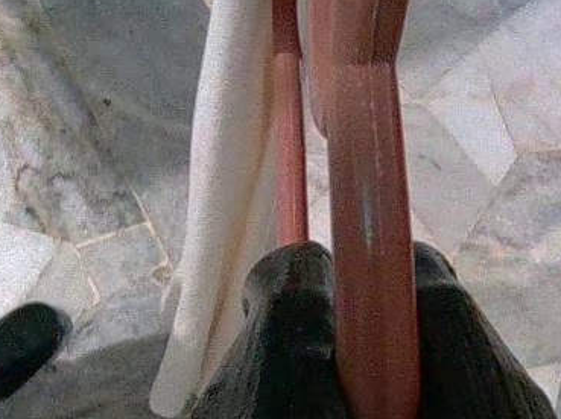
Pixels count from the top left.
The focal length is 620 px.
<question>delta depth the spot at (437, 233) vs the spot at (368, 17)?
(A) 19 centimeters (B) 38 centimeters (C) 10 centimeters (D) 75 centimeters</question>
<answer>D</answer>
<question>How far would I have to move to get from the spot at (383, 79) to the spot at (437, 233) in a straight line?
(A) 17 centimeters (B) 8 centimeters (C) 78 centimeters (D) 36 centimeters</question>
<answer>C</answer>
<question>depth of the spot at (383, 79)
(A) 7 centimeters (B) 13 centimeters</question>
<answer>A</answer>
